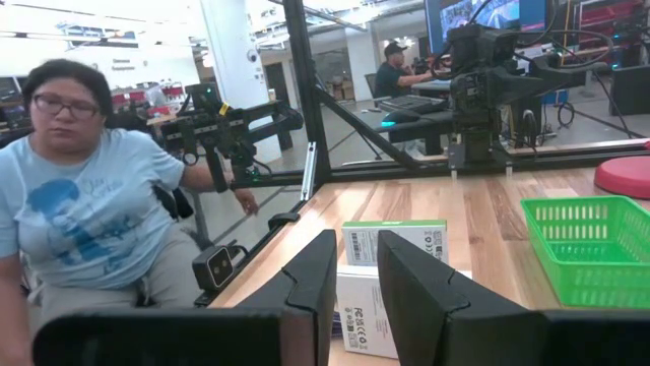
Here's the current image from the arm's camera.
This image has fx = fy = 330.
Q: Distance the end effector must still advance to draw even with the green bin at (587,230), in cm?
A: ~26.6 centimetres.
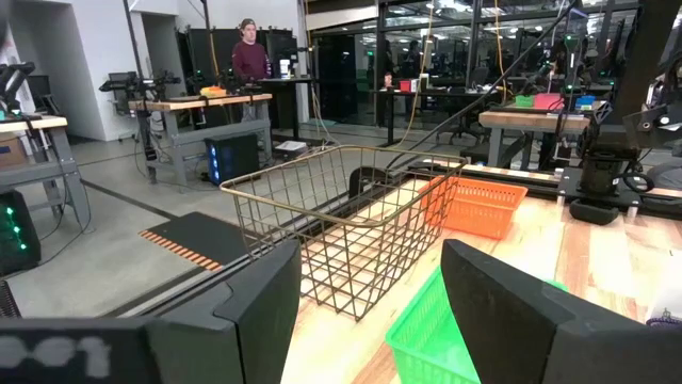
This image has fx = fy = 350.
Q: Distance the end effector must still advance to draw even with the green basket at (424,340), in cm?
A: ~15.2 centimetres.
